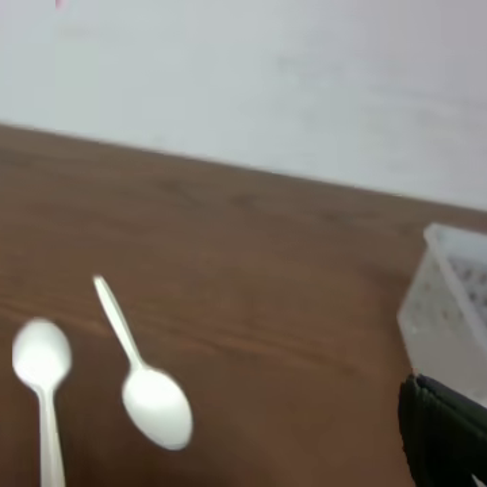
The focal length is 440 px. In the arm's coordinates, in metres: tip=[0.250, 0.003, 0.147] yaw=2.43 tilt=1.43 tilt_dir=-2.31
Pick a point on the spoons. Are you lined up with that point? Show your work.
Spoons: at (156, 406)
Where the gripper would land if lowered vertically: below the picture
Error right in the picture ≈ 0.008 m
Error up in the picture ≈ 0.104 m
Picture right, in the arm's axes = (cos(yaw), sin(yaw)) = (cos(2.43), sin(2.43)) = (-0.757, 0.653)
Picture up, in the arm's axes = (-sin(yaw), cos(yaw)) = (-0.653, -0.757)
Move = error right × picture right + error up × picture up = 0.008 × (-0.757, 0.653) + 0.104 × (-0.653, -0.757) = (-0.074, -0.074) m
New position = tip + move = (0.250, 0.003) + (-0.074, -0.074) = (0.176, -0.071) m
Distance to move = √((-0.074)² + (-0.074)²) = 0.105 m
Lined up (within 0.02 m)? 0.105 ≥ 0.02, so no
